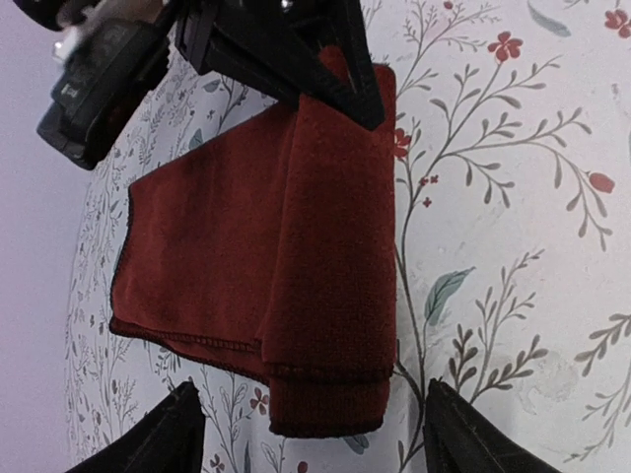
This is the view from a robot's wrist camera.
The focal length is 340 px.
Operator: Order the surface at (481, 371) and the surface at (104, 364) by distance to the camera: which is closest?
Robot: surface at (481, 371)
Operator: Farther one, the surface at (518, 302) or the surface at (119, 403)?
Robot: surface at (119, 403)
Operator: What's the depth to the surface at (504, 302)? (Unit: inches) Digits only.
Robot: 4.2
